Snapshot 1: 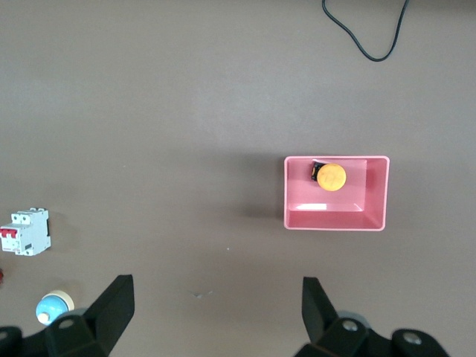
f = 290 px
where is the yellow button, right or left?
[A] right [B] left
[A]
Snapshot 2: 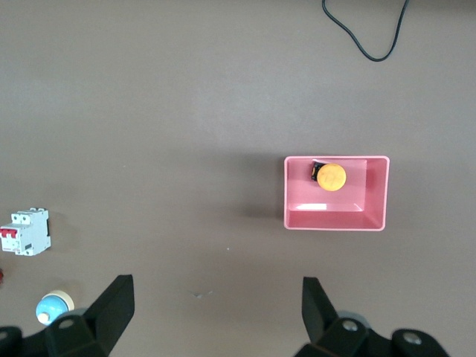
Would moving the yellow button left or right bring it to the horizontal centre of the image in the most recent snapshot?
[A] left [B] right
[A]
